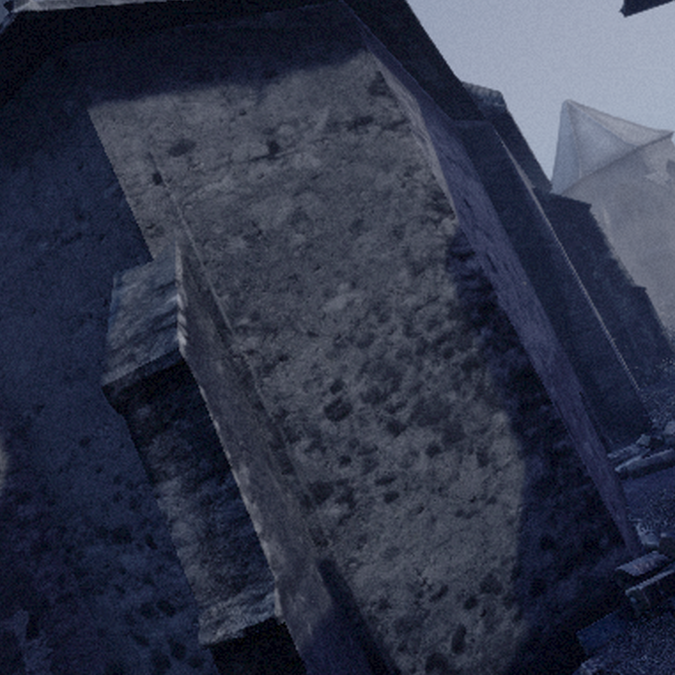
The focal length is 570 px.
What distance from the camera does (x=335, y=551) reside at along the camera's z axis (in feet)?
16.3

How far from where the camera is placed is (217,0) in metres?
5.27

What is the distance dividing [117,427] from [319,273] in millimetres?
2491

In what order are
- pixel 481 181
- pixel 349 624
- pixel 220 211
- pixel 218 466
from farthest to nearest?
pixel 481 181 → pixel 220 211 → pixel 349 624 → pixel 218 466

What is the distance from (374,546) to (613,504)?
3.22 meters

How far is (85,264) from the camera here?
5.35 metres

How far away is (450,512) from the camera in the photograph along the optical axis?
5.47 meters

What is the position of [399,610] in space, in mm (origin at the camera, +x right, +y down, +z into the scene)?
(526, 2386, 5057)

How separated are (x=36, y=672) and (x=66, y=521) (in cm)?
142

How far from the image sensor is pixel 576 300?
1158 centimetres

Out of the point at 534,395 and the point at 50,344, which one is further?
the point at 534,395

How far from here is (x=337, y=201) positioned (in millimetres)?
5875

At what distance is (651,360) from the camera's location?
1489 centimetres

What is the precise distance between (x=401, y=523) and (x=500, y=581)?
1140 millimetres

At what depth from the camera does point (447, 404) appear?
575cm

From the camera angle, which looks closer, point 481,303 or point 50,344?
point 50,344

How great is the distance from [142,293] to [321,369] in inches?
69.5

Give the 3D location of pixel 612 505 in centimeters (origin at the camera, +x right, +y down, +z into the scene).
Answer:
(301, 185, 652)

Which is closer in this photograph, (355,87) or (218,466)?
(218,466)

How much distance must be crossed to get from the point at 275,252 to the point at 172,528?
271 cm

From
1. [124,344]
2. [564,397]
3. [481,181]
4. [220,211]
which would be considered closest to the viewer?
[124,344]

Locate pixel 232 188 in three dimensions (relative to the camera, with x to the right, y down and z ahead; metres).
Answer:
(-1.04, -1.47, 5.48)

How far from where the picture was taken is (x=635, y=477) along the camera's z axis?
940 centimetres
